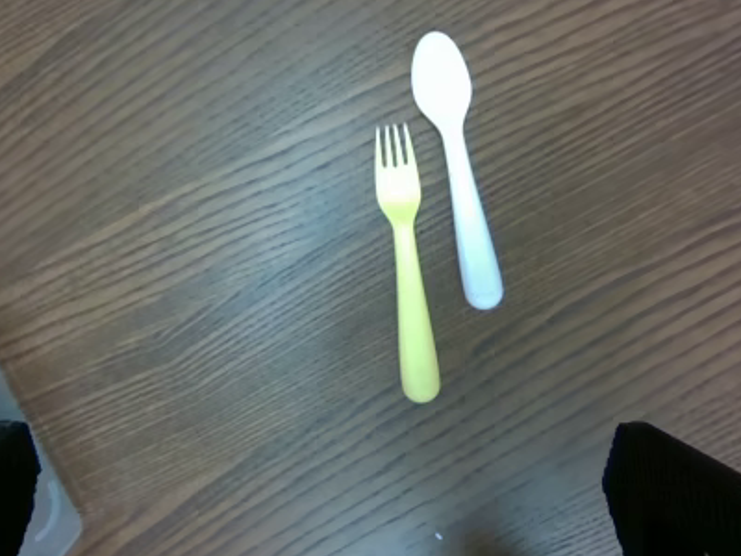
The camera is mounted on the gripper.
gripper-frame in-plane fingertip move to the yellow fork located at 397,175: 5 cm to the right; 4 cm down.
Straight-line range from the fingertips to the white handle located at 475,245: 27 cm.
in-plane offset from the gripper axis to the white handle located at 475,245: 9 cm to the right; 8 cm down.
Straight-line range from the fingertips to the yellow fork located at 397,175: 27 cm.
